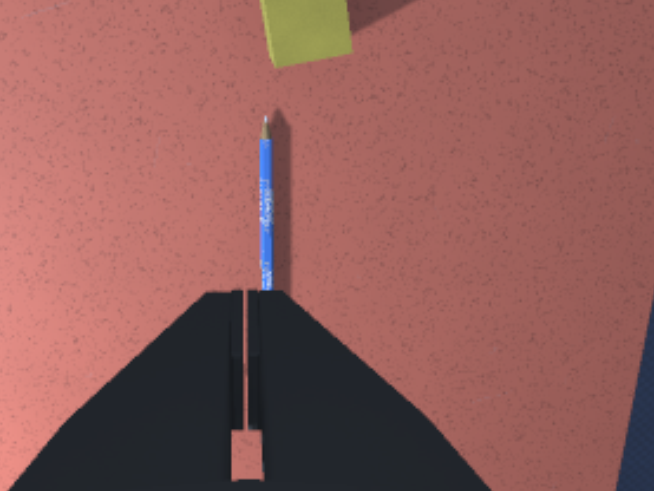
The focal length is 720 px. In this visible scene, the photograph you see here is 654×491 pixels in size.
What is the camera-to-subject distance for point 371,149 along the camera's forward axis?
0.42 metres

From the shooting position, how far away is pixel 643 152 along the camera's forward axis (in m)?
0.44

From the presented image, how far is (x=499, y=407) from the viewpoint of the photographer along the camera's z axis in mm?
505

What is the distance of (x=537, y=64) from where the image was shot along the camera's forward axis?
412mm

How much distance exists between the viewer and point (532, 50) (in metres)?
0.41

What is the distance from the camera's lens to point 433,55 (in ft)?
1.31

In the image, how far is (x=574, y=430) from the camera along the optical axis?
523 mm

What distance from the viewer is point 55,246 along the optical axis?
0.41 metres

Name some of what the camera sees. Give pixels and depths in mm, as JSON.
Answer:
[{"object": "pencil", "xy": [267, 206], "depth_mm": 413}, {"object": "cube", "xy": [305, 17], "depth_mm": 343}]
